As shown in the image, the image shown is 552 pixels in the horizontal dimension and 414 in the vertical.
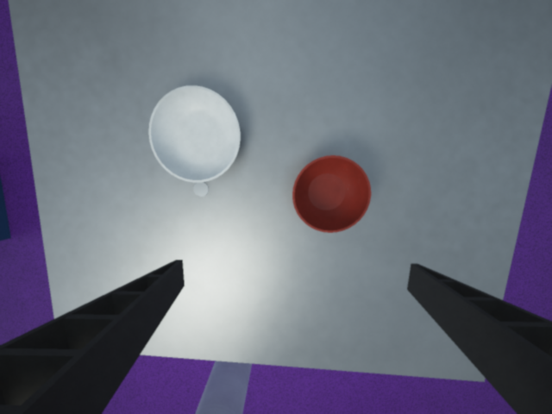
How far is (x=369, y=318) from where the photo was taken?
1.258 feet

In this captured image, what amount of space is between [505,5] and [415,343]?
499 millimetres

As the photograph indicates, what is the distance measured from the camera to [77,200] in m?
0.376

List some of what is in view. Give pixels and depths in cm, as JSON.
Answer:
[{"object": "bowl", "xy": [194, 134], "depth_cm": 34.4}, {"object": "coin", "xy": [201, 189], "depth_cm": 36.0}]

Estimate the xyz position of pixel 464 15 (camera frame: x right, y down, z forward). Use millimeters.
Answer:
(246, -249, 302)

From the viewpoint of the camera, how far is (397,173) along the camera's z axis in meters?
0.341

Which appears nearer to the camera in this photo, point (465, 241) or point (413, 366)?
point (465, 241)

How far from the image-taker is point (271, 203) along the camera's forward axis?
360mm

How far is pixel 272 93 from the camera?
0.332m

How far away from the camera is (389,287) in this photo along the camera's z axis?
0.372 meters

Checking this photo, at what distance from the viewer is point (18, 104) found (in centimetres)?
116.9

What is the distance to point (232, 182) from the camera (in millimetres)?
357

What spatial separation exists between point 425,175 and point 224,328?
1.331 ft

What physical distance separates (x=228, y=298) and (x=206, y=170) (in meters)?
0.216

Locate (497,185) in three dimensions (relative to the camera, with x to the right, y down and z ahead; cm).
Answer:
(32.1, -3.2, 33.6)

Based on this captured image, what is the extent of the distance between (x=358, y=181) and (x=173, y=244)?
0.304m

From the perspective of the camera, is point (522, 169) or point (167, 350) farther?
point (167, 350)
